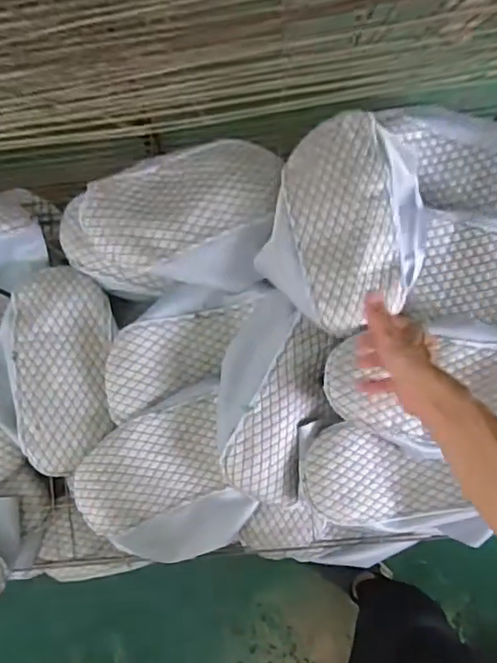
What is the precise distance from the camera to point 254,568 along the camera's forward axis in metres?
1.313

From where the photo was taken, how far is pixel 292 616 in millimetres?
1279

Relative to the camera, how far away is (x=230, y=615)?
1308 mm

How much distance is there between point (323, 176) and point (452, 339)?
0.934 ft

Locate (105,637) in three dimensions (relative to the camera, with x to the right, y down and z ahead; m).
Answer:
(-0.372, 0.782, 1.363)

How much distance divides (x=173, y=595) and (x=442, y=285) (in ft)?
3.183

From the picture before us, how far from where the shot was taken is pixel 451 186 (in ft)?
3.158

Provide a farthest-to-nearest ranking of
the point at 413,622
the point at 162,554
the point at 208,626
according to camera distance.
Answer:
1. the point at 208,626
2. the point at 162,554
3. the point at 413,622

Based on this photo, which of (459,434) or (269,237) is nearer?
(459,434)

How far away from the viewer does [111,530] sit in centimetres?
79.4

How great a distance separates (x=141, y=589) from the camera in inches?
54.54

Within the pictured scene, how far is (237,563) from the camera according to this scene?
1.327 meters

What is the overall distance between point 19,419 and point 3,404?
56mm

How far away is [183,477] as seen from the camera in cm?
86.3

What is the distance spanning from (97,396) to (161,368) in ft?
0.348

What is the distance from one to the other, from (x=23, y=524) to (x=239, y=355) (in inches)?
17.16

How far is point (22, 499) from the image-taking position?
88.8cm

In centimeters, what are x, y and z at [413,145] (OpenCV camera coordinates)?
(24.2, -25.5, 97.1)

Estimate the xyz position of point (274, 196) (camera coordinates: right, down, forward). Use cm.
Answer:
(3.6, -18.0, 92.9)

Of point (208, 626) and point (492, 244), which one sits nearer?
point (492, 244)

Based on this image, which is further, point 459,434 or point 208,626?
point 208,626

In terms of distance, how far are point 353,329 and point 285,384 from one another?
11.7 cm

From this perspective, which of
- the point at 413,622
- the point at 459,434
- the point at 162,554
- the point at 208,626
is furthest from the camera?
the point at 208,626
